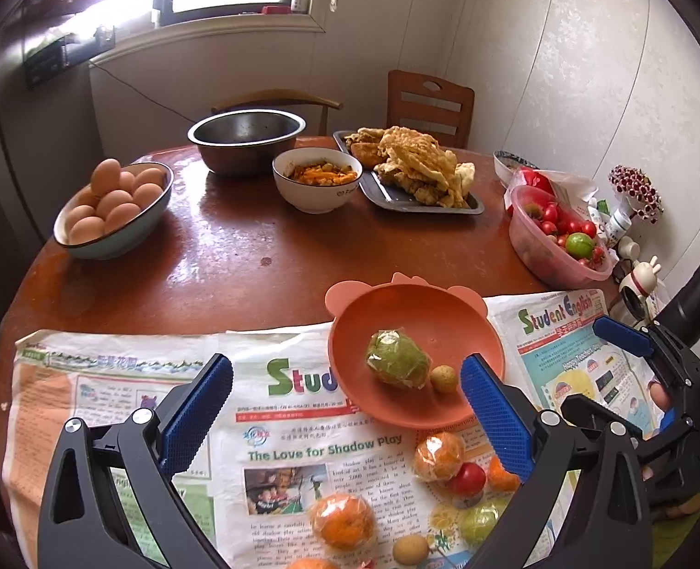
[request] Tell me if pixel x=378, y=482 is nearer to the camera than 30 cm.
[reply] Yes.
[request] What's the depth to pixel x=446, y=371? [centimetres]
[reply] 21.2 cm.
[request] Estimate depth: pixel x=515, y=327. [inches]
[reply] 11.0 in.
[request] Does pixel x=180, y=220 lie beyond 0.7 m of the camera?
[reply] No.
